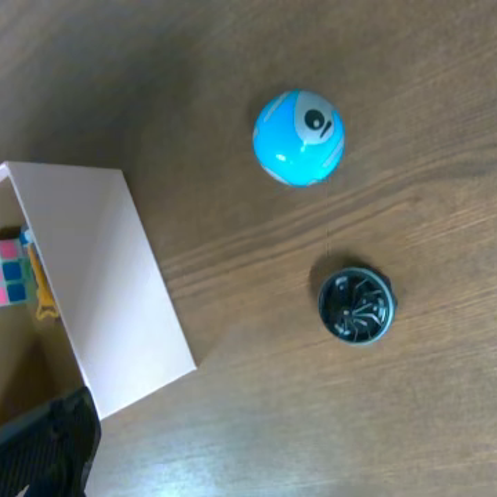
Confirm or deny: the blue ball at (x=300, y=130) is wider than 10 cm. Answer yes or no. No
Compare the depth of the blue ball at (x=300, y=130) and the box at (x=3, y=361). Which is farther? Between the box at (x=3, y=361) and the blue ball at (x=300, y=130), the one that lies farther from the camera is the box.
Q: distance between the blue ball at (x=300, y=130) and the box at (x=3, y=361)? A straight line from the blue ball at (x=300, y=130) to the box at (x=3, y=361) would be 14.7 in long.
